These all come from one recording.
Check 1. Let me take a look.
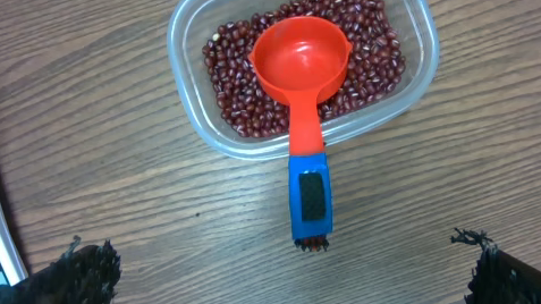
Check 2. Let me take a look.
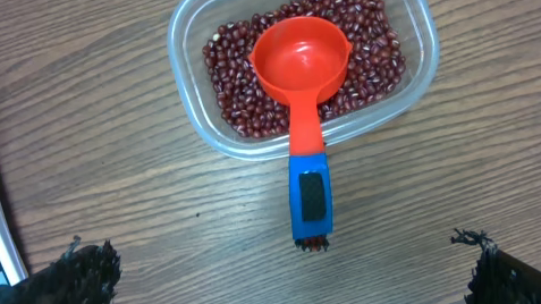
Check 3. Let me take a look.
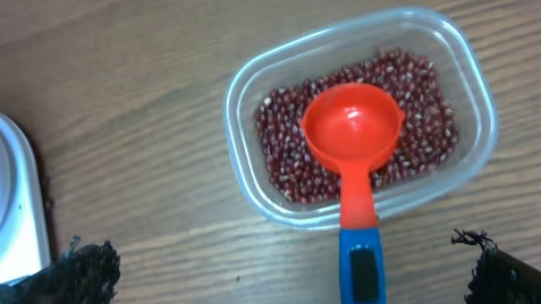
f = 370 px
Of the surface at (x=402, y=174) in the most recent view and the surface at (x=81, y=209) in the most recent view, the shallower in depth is the surface at (x=402, y=174) in the most recent view.
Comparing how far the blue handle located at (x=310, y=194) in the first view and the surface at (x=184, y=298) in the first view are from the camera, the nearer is the blue handle located at (x=310, y=194) in the first view.
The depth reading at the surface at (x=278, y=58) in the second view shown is 26.0 cm.
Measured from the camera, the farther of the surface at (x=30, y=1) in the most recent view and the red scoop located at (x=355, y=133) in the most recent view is the surface at (x=30, y=1) in the most recent view.
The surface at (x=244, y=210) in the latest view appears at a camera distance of 29.8 cm.
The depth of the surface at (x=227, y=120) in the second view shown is 25.5 cm.
